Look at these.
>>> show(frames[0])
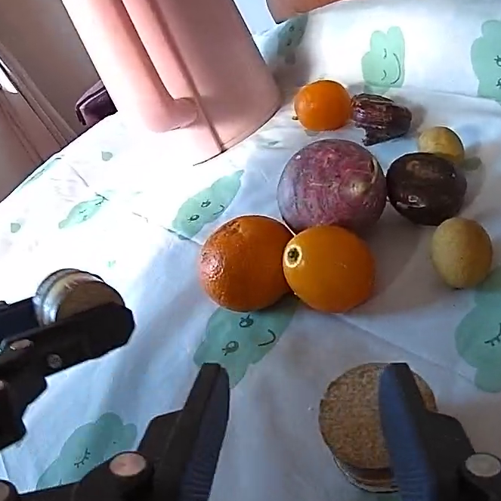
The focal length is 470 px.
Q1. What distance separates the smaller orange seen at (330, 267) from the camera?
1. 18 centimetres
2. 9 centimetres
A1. 1. 18 centimetres

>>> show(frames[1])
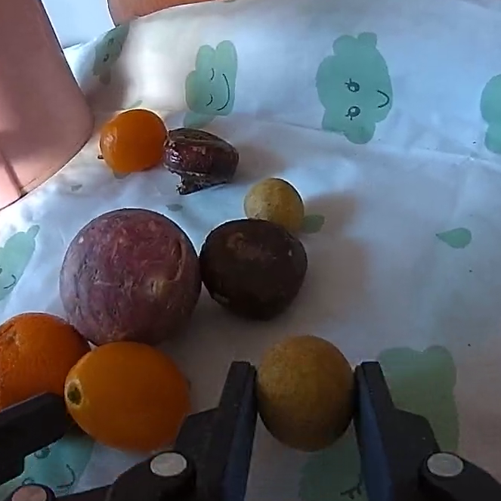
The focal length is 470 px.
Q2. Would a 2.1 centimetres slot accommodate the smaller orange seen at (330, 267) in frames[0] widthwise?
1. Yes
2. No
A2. 2. No

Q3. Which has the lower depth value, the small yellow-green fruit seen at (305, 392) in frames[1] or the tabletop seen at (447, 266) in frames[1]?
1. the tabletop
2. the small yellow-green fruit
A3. 2. the small yellow-green fruit

